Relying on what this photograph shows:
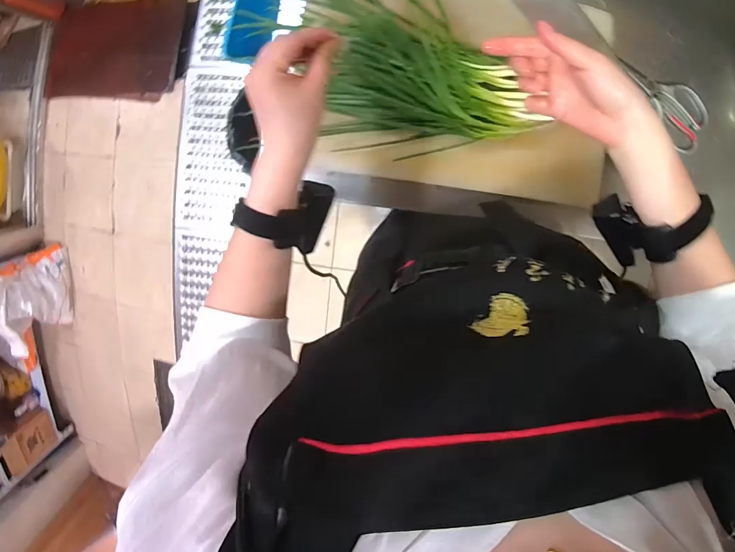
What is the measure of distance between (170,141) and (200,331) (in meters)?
1.175

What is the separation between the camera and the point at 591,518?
14.2cm

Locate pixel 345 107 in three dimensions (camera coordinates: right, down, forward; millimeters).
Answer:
(-28, -212, 500)

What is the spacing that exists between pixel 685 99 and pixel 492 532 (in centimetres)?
64.3

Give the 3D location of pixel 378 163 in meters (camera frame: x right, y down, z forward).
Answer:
(0.015, -0.145, 0.532)

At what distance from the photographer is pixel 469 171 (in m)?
0.496

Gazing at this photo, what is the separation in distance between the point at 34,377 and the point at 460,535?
78.06 inches

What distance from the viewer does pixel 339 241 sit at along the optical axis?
1.358m

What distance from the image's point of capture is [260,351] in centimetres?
33.9

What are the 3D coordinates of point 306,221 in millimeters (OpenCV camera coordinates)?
(-60, -53, 405)

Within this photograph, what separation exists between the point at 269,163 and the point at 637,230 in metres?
0.325

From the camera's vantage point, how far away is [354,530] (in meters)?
0.156

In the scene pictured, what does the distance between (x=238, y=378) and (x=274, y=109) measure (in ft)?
0.691

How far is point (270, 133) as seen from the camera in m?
0.323

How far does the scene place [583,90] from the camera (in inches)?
11.10

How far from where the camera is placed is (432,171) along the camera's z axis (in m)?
0.513

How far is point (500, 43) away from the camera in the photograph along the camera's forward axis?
11.59 inches
